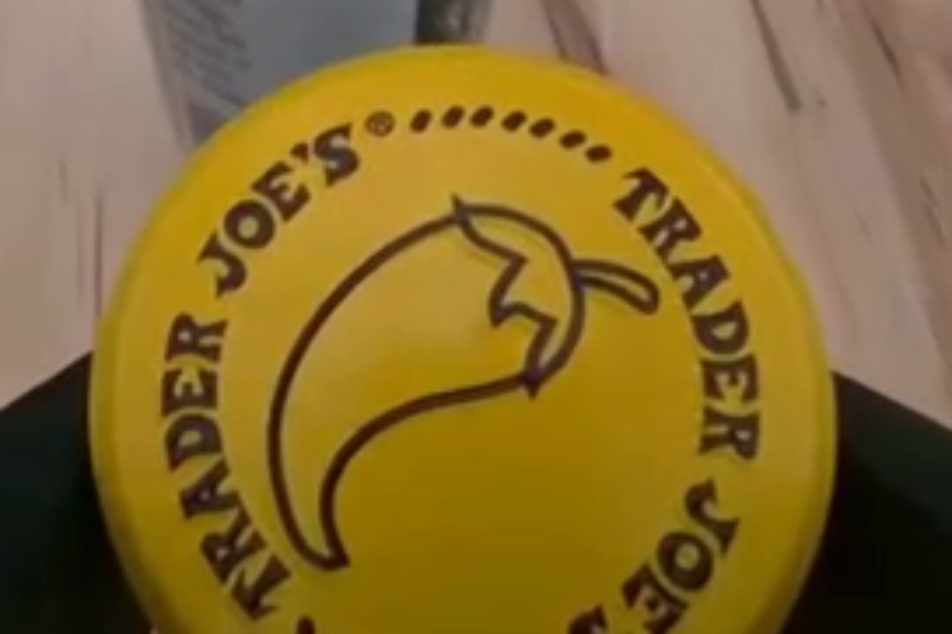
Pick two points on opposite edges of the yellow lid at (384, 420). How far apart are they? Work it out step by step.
Actual size ≈ 4.6 cm
Endpoints: (92, 420), (831, 420)
Size in the image = 831 − 92 = 739 px
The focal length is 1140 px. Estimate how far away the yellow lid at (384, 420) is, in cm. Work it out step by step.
Depth = focal length × actual size / size in the image = 1140 × 4.6 / 739 = 7.1 cm
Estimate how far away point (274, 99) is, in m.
0.078
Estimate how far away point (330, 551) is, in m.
0.068
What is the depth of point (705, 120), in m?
0.231
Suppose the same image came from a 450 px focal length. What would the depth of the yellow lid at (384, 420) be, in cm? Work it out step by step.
Depth = focal length × actual size / size in the image = 450 × 4.6 / 739 = 2.8 cm
